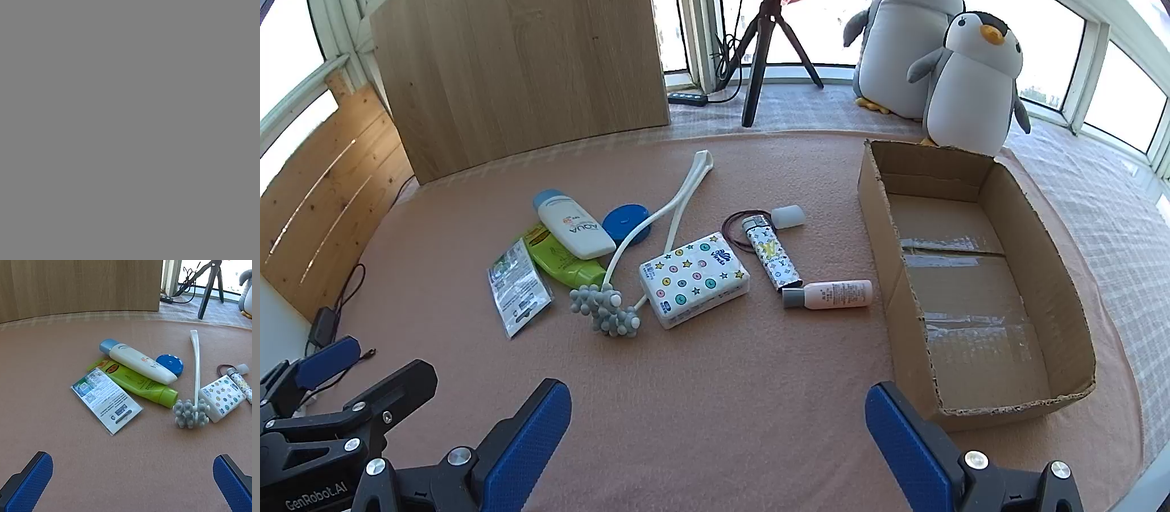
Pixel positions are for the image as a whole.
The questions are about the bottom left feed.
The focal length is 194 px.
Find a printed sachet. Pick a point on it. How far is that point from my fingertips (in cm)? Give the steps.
Where the fingertips would meet: pixel (133, 447), depth ~ 13.1 cm
Printed sachet: pixel (106, 399), depth ~ 28.0 cm
Ahead = object depth - fingertip depth = 28.0 - 13.1 = 14.9 cm
Right of the fingertips ~ -3.9 cm
Down from the fingertips ~ -3.0 cm
Total distance = sqrt(ahead**2 + right**2 + down**2) = sqrt(14.9**2 + (-3.9)**2 + (-3.0)**2) = 15.7 cm
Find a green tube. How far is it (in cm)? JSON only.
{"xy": [138, 383], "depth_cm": 30.0}
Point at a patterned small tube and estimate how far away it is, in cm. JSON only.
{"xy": [244, 383], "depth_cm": 31.5}
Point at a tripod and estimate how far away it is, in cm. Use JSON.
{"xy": [214, 275], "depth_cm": 40.6}
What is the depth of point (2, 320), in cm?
42.7
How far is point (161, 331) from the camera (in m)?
0.41
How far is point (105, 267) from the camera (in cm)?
37.7
